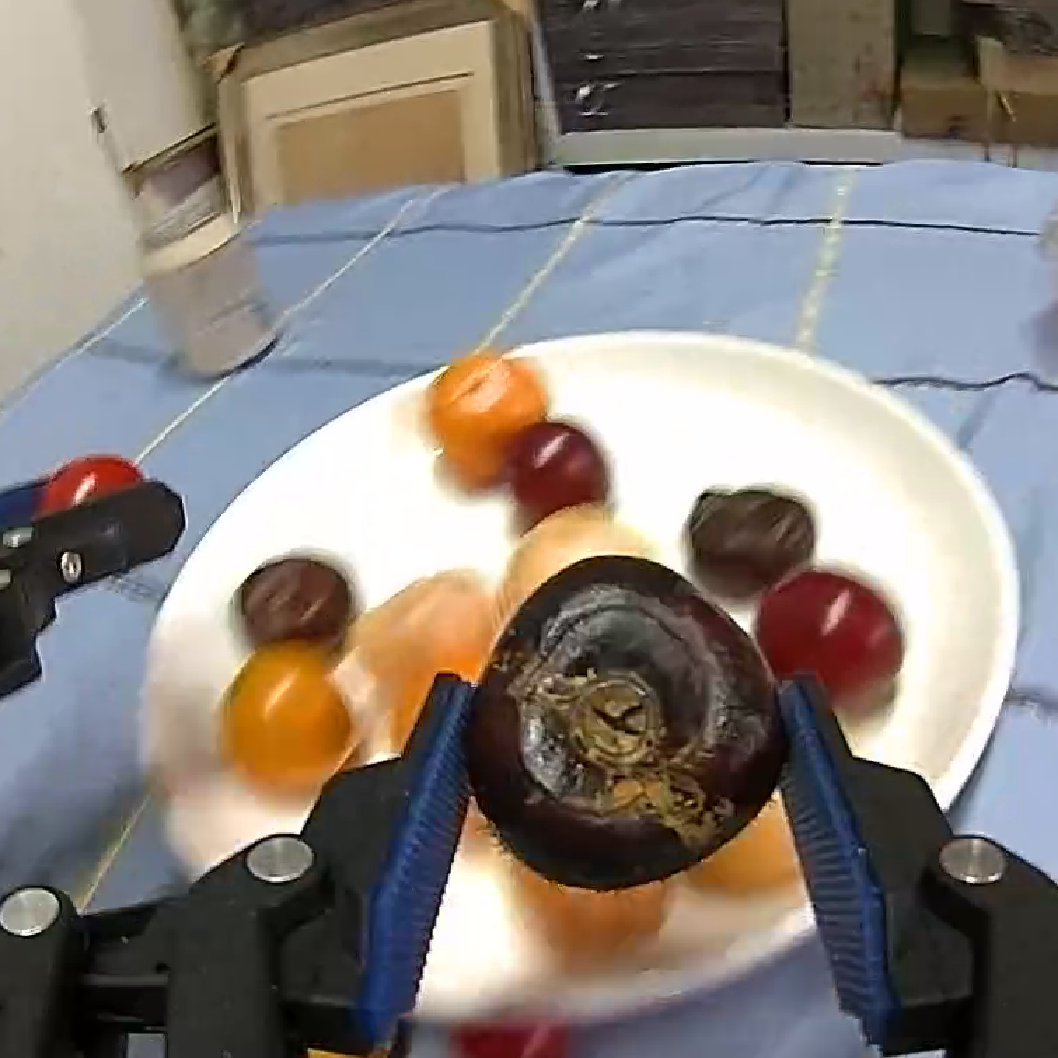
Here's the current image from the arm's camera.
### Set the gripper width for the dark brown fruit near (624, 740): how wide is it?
4.2 cm

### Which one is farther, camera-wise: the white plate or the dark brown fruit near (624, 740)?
the white plate

